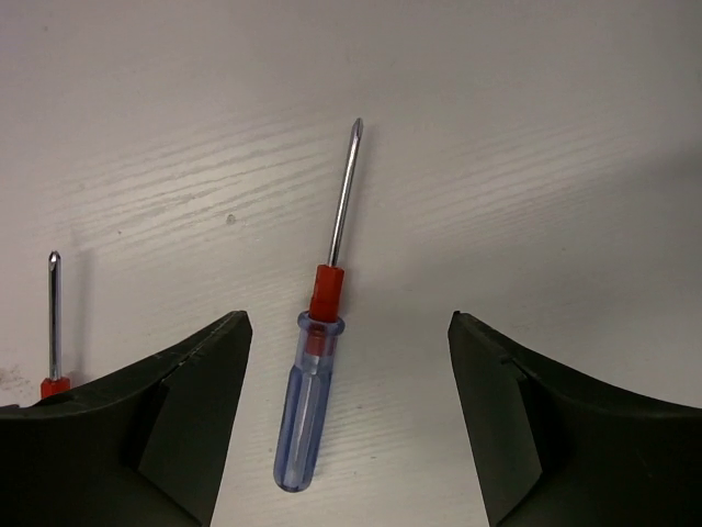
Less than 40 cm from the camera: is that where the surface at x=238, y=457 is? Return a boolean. true
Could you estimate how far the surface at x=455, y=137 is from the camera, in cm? around 18.1 cm
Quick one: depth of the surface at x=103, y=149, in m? around 0.192 m
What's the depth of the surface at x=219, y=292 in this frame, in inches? around 7.7 in
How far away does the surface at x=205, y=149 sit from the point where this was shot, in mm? around 189 mm
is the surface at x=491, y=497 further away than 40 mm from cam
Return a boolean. true
